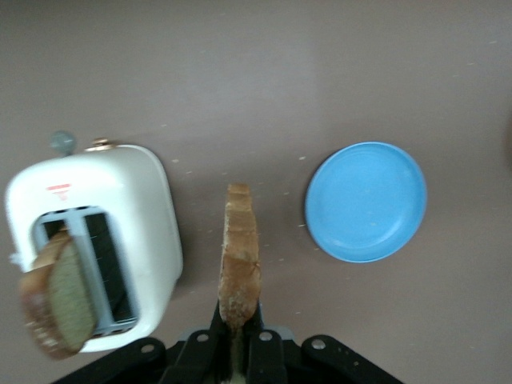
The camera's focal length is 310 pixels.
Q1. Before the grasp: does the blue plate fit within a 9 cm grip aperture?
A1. no

